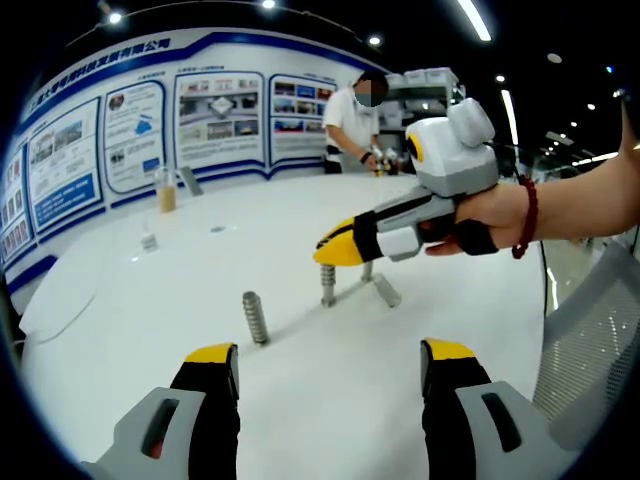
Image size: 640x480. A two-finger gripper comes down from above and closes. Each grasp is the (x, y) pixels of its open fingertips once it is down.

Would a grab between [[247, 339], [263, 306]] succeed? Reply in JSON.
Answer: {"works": true}

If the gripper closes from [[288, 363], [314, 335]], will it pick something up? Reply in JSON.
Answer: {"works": false, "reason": "misses"}

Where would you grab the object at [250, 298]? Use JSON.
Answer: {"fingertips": [[236, 326], [276, 316]]}

